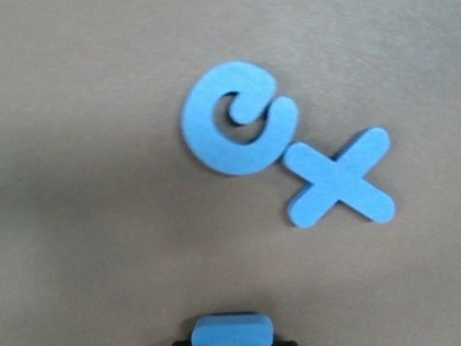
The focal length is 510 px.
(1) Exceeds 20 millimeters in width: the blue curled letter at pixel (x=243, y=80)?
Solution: yes
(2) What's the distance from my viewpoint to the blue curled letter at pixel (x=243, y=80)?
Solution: 0.144 meters
